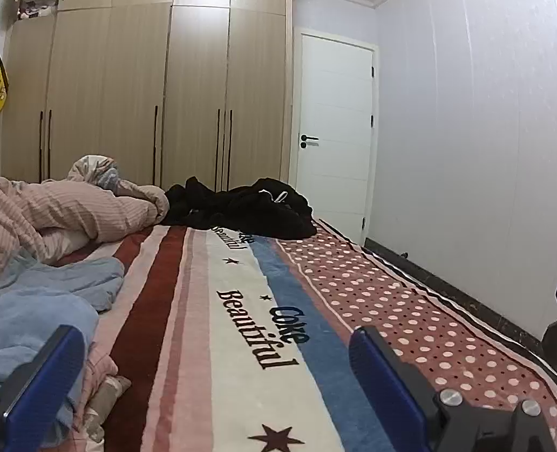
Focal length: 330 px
How do the point at 94,158 and the point at 452,28 compare, which is closer to the camera?
the point at 94,158
How far away does the point at 93,127 sit from the point where this was shot?
6.3 feet
What is the direct line distance between the point at 94,158 and the point at 280,64?
5.1 feet
Checking: how far is the point at 390,301 from the point at 371,44?
10.0 feet
